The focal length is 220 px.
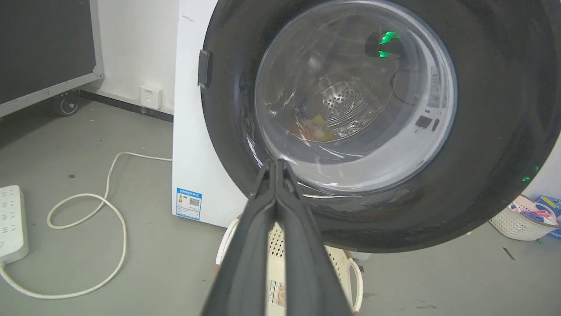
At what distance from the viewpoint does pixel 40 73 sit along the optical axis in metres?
0.690

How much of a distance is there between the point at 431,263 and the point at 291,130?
749 millimetres

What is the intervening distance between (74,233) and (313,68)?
0.711 meters

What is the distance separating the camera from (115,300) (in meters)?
0.445

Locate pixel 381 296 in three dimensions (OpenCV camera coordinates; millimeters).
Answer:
(300, 418, 613)

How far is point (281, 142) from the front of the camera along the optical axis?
1.597ft

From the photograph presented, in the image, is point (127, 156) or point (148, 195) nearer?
point (148, 195)

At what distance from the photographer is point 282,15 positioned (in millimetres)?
346

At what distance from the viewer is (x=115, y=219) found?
0.594m

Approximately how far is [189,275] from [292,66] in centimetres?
54.4

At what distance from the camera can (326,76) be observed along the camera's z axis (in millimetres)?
424

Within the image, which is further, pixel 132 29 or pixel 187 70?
pixel 132 29

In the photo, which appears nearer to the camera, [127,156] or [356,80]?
[356,80]

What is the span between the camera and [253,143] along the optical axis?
448 mm

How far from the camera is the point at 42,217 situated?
54.1 centimetres

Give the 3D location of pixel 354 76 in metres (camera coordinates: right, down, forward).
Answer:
(0.149, -0.150, 0.418)

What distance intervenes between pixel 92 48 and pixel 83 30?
0.281 ft
